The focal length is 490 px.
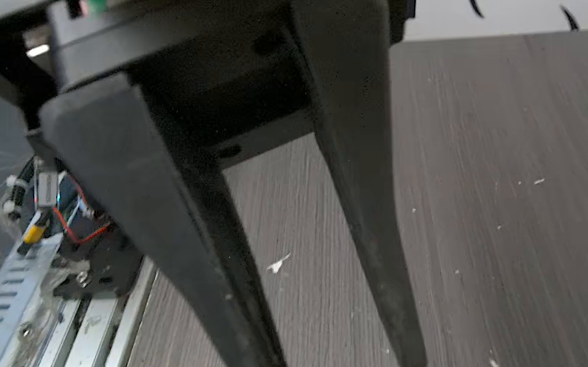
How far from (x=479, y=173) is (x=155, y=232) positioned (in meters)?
0.392

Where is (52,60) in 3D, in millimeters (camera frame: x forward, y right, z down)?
(113, -51, -25)

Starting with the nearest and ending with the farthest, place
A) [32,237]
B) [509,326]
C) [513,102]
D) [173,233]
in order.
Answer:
1. [173,233]
2. [509,326]
3. [32,237]
4. [513,102]

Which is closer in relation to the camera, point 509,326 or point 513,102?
point 509,326

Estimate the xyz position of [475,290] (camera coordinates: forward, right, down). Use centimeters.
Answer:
(36.1, 13.9, 7.6)

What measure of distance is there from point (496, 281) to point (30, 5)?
0.345 meters

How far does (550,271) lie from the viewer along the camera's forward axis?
362mm

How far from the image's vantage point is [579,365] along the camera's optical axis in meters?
0.311

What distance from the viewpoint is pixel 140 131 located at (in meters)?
0.104

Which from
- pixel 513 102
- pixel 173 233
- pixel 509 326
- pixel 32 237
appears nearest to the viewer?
pixel 173 233

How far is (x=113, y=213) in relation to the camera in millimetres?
105

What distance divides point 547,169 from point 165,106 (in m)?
0.409

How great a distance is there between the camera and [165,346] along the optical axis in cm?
37.4

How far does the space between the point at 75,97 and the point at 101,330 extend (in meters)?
0.323

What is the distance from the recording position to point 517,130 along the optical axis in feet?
1.546

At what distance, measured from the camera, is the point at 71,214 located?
45.3 centimetres

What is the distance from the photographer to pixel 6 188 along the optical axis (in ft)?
1.646

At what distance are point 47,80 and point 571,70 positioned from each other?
1.825ft

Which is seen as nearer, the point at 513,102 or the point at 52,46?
the point at 52,46

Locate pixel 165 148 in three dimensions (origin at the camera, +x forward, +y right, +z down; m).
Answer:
(0.104, -0.025, -0.007)

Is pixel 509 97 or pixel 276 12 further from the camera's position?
pixel 509 97

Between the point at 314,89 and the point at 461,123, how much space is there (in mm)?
420

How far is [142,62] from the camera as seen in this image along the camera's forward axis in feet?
0.354
